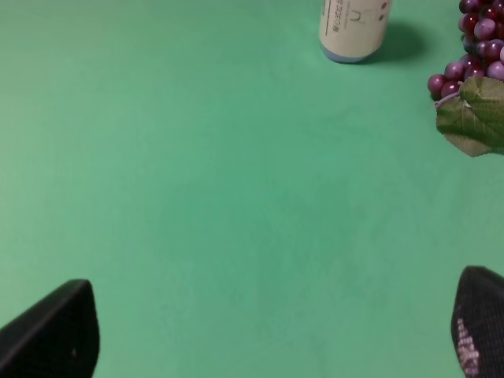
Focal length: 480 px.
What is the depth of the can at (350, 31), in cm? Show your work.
True size ≈ 5.9 cm
Edges: (319, 31), (384, 31)
Size in pixels = 384 − 319 = 65 px
Distance from the camera = focal length × true size / size in pixels = 480 × 5.9 / 65 = 43.6 cm
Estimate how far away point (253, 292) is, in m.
0.343
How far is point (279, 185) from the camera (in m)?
0.390
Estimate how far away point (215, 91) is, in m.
0.445
